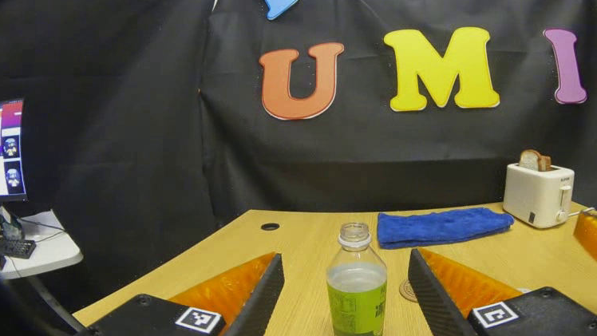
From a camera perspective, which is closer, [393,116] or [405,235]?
[405,235]

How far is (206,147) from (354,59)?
594 mm

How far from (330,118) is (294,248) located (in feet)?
1.372

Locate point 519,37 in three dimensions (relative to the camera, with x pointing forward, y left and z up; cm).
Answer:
(44.5, -65.7, 44.8)

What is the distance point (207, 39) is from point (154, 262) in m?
0.935

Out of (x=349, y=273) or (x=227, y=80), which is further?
(x=227, y=80)

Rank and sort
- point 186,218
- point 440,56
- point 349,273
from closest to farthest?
1. point 349,273
2. point 440,56
3. point 186,218

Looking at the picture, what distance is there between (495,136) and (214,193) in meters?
0.928

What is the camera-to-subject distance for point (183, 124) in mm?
794

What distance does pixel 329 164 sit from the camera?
2.375 feet

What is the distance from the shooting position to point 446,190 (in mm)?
624

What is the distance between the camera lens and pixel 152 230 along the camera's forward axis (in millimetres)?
693

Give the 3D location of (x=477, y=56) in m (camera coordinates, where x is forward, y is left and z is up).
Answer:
(0.519, -0.502, 0.361)

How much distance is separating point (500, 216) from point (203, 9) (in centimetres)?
129.0

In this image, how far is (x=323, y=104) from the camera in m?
0.717

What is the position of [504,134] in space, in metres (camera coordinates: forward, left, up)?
(0.529, -0.573, 0.097)

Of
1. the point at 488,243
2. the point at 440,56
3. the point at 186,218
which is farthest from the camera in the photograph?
the point at 186,218

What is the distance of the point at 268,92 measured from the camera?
30.69 inches

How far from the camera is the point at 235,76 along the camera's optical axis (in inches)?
31.92

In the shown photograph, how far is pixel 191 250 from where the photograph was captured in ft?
1.722

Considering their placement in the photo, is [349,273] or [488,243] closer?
[349,273]

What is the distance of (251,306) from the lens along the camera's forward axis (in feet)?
0.320

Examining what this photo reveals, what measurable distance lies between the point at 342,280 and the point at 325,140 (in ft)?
1.854
